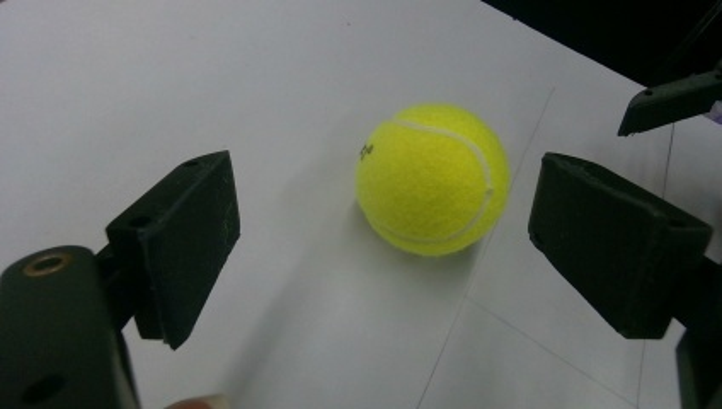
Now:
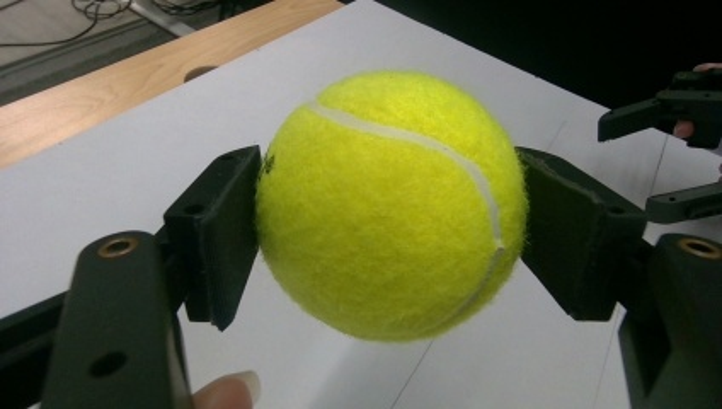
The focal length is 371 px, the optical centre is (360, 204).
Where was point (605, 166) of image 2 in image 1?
[607, 153]
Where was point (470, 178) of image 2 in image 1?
moved
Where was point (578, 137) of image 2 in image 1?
[570, 112]
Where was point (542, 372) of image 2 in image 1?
out of view
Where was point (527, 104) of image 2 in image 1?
[503, 63]
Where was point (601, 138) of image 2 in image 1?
[624, 131]
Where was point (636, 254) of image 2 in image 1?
on the gripper
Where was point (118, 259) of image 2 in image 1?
on the gripper
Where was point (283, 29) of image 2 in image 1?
out of view
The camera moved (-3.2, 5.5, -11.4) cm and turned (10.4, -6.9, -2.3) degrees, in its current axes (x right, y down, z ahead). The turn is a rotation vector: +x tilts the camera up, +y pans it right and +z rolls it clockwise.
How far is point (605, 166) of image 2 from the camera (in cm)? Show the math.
In image 1: (607, 153)
Lens distortion: small
Corrected for the turn = (607, 153) rotated by (-10.4, 6.9, 2.3) degrees = (676, 231)
Parallax in x = 676 - 605 = 71 px
Pixels from centre = 676 - 360 = 316 px
Depth = (focal length · move right - pixels from centre · move ahead) / parallax = (371 · (-3.2) - 316 · (-11.4)) / 71 = (-1187.2 - (-3602.4)) / 71 = 2415.2 / 71 = 34.0 cm
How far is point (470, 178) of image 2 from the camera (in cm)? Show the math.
In image 1: it moved, so can't triangulate
Depth ≈ 6.1 cm
